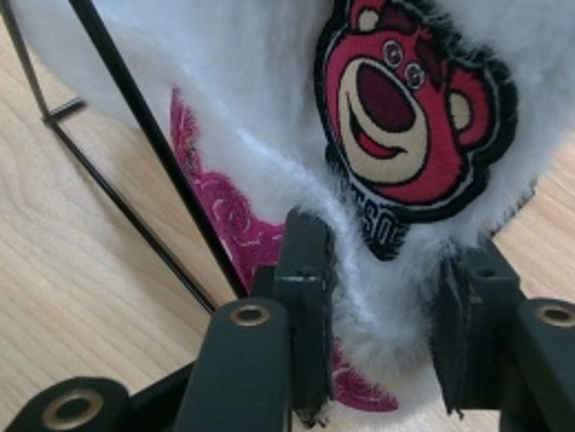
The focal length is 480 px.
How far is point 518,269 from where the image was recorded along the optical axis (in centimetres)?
21.9

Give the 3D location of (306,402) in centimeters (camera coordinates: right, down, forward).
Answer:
(0.3, 3.1, 8.1)

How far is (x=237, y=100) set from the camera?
0.10 m

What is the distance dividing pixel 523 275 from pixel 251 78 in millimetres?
178

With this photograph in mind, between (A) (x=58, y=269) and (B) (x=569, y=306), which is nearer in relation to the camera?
(B) (x=569, y=306)

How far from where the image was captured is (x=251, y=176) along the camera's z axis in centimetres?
11.2

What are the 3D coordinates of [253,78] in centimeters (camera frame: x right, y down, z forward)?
(-0.7, -2.7, 9.6)

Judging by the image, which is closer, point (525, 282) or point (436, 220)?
point (436, 220)

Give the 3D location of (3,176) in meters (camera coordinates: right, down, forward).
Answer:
(-0.130, -0.018, 0.233)

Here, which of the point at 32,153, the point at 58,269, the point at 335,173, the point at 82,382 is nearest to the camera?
the point at 82,382

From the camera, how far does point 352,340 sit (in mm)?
102

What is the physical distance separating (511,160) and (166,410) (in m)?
0.06

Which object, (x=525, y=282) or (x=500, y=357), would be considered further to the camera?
(x=525, y=282)

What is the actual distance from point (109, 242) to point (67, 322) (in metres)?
0.04

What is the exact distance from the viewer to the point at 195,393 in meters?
0.06

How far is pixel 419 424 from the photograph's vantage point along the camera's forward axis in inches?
7.33

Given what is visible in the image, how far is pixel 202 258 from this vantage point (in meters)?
0.22

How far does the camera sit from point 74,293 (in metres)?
0.21

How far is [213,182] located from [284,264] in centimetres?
4.8

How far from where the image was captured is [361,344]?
0.334 ft

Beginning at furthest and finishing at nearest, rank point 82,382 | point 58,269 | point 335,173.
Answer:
point 58,269, point 335,173, point 82,382

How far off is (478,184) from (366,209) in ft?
0.07
